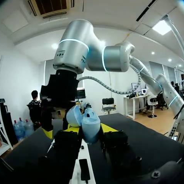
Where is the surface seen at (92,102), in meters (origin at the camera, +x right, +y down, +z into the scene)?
(0.007, 0.379, 2.898)

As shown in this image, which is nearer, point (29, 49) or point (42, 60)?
point (29, 49)

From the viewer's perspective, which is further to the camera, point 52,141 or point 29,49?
point 29,49

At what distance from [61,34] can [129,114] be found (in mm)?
3364

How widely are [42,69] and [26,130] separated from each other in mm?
2423

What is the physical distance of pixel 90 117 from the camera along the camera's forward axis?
0.105 meters

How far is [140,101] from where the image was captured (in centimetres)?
298.7

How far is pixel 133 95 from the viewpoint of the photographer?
2367 mm

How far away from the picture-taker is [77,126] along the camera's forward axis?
10.0 centimetres

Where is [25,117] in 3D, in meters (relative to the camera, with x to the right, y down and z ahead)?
(-1.967, 0.762, 1.714)

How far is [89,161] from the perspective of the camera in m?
0.178

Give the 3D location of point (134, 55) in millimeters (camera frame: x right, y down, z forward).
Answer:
(1852, -1602, 2962)

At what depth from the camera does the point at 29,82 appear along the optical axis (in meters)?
2.130

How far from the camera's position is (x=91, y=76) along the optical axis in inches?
116.72

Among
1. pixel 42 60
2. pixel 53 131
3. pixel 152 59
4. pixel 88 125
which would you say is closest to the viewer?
pixel 88 125

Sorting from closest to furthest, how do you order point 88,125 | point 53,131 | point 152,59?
point 88,125 < point 53,131 < point 152,59

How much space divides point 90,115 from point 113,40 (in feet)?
8.438

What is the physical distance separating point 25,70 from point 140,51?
4.238m

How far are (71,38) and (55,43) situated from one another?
2286 millimetres

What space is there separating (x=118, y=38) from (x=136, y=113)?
2719mm

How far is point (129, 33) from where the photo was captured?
156.5 cm

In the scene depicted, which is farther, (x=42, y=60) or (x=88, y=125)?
(x=42, y=60)

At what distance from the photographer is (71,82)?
204 millimetres
